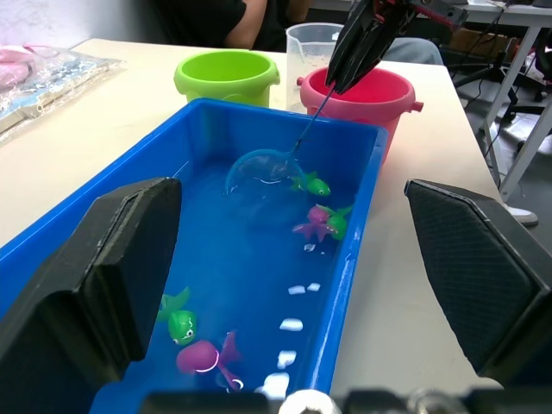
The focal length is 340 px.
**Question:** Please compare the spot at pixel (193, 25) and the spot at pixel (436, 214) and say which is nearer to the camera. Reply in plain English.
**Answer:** Between the spot at pixel (436, 214) and the spot at pixel (193, 25), the nearer to the camera turns out to be the spot at pixel (436, 214).

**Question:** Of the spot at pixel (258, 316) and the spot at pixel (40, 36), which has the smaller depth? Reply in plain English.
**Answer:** Between the spot at pixel (258, 316) and the spot at pixel (40, 36), the one more in the foreground is the spot at pixel (258, 316).

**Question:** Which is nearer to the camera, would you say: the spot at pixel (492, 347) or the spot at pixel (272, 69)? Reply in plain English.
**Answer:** Comparing the spot at pixel (492, 347) and the spot at pixel (272, 69), the smaller distance from the camera belongs to the spot at pixel (492, 347).

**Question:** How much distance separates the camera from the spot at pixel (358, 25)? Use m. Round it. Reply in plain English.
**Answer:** In this image, the depth of the spot at pixel (358, 25) is roughly 0.25 metres.

